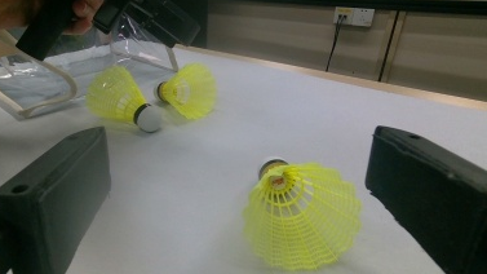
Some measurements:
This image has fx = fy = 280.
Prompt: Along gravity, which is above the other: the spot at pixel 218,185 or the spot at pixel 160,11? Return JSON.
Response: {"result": "spot at pixel 160,11"}

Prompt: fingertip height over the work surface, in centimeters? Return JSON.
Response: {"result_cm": 9.1}

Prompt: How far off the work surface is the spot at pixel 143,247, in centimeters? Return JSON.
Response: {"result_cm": 0.0}

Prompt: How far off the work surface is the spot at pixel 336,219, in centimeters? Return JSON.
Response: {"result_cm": 1.7}

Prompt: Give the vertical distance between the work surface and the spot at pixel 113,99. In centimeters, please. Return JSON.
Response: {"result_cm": 3.3}

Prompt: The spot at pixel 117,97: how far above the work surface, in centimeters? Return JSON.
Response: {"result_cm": 3.5}

